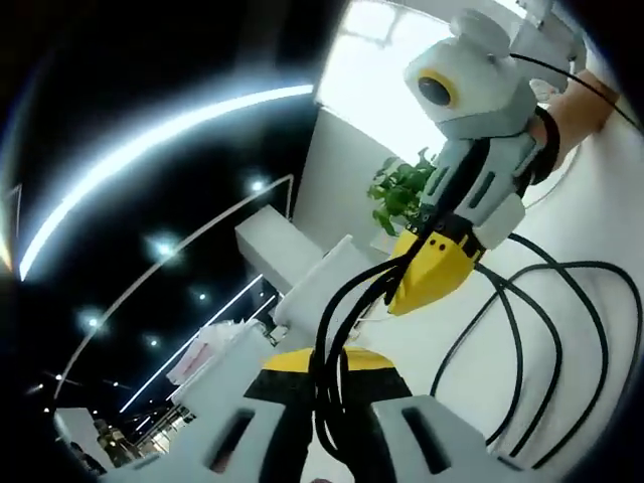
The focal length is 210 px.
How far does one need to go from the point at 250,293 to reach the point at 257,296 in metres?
0.335

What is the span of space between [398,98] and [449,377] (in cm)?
260.6

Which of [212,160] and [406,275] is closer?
[406,275]

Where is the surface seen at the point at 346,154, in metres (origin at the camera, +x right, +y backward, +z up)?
(0.247, -2.871, 1.306)

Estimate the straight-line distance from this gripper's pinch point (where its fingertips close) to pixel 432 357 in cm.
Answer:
17.1

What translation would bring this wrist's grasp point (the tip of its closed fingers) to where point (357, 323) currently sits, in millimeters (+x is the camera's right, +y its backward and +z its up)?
(100, -574, -222)

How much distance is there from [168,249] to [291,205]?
9.086ft

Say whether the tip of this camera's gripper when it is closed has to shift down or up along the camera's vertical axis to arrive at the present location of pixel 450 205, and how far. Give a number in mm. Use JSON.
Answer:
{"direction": "up", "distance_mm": 76}

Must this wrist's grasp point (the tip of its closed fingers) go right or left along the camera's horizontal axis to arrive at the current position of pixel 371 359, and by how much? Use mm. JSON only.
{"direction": "right", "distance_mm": 22}

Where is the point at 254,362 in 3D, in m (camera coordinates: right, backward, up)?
(-0.234, -0.556, -0.365)

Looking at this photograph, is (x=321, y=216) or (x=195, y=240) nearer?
(x=195, y=240)

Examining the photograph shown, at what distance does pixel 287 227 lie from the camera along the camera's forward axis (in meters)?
3.330

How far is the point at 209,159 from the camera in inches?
83.21

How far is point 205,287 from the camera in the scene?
367.4 centimetres

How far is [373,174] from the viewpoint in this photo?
9.123 ft

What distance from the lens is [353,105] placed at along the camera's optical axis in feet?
7.597

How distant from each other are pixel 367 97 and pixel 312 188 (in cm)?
202.7

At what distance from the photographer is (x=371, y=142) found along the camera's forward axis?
2490 mm

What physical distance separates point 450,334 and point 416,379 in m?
0.067

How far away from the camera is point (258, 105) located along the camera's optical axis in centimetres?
205.7

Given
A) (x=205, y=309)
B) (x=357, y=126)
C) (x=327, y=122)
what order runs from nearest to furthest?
(x=357, y=126), (x=327, y=122), (x=205, y=309)

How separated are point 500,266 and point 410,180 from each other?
0.640 m

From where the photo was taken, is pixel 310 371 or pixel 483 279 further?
pixel 483 279

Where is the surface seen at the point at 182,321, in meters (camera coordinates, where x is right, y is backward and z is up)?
(-3.151, -3.540, -1.642)

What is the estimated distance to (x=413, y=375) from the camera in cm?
20.8

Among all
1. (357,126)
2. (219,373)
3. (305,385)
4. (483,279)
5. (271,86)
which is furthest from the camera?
(357,126)

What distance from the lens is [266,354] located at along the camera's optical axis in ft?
1.917
